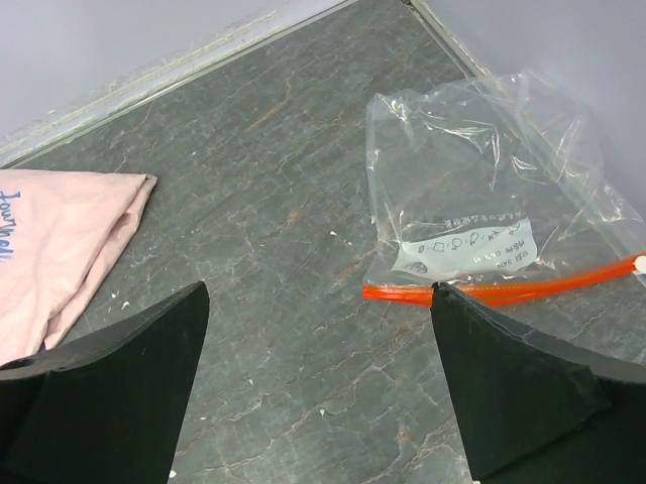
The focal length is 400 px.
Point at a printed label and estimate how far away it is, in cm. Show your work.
Location: (501, 249)
Edges: (394, 270), (534, 241)
Size in the image = sqrt((534 - 394)^2 + (270 - 241)^2) = 143 px
Physical size ≈ 13.0 cm
Distance = focal length * physical size / size in the image = 400 * 13.0 / 143 = 36.4 cm
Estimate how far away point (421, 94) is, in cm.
48.5
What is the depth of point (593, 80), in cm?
34.1
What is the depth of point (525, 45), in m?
0.410
